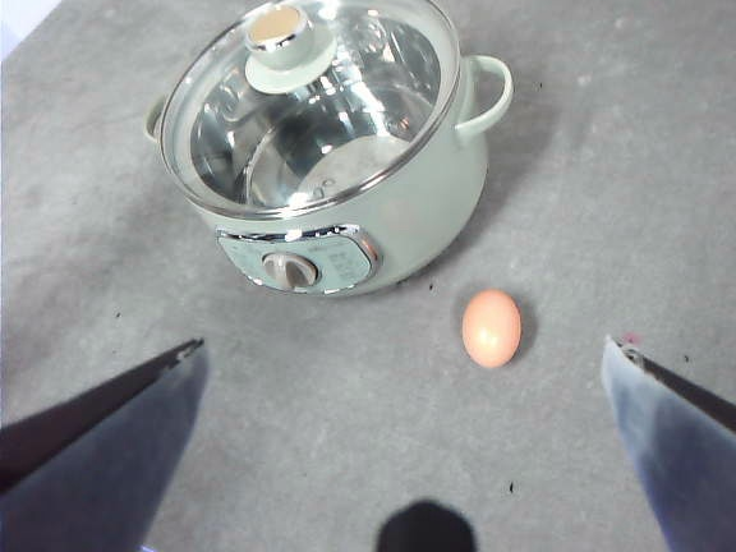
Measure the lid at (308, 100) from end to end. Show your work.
Actual size ≈ 23.8 cm
Edge pixels: (163, 157), (456, 43)
Size in pixels = √((456 - 163)² + (157 - 43)²) = 314 px
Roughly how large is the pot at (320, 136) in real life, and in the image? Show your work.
Actual size ≈ 23.8 cm
Edge pixels: (224, 249), (450, 23)
Size in pixels = √((450 - 224)² + (249 - 23)²) = 320 px
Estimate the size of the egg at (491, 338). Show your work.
Actual size ≈ 5.7 cm
Edge pixels: (491, 289), (491, 367)
Size in pixels = 367 - 289 = 78 px
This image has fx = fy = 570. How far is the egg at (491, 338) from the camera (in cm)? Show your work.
Depth = focal length · actual size / size in pixels = 570 · 5.7 / 78 = 41.7 cm
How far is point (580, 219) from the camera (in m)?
0.479
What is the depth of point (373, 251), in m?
0.414
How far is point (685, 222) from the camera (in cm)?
45.4
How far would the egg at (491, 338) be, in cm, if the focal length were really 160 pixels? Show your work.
Depth = focal length · actual size / size in pixels = 160 · 5.7 / 78 = 11.7 cm
